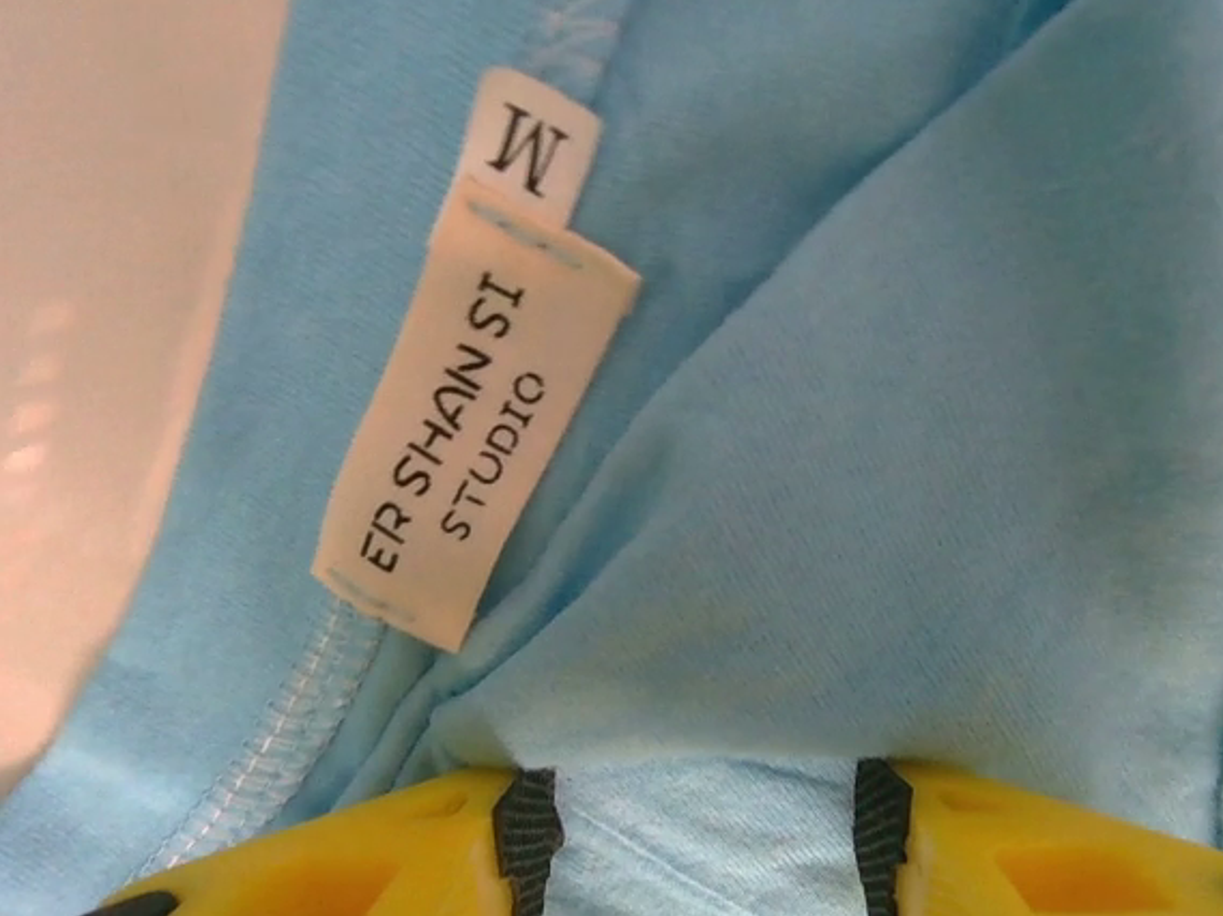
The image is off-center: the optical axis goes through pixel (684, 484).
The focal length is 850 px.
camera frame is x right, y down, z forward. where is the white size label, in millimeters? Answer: (-13, -28, 69)
